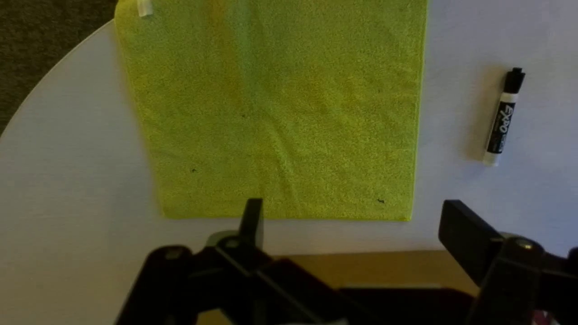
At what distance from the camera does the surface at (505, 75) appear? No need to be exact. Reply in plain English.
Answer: Estimated at 40 cm.
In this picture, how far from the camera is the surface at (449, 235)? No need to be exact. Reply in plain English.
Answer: 15 cm from the camera.
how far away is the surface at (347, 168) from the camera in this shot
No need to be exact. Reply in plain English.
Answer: The surface at (347, 168) sits about 46 cm away.
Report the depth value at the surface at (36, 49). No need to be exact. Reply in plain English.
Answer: I'd say 123 cm.
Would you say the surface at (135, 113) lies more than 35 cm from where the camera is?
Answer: yes
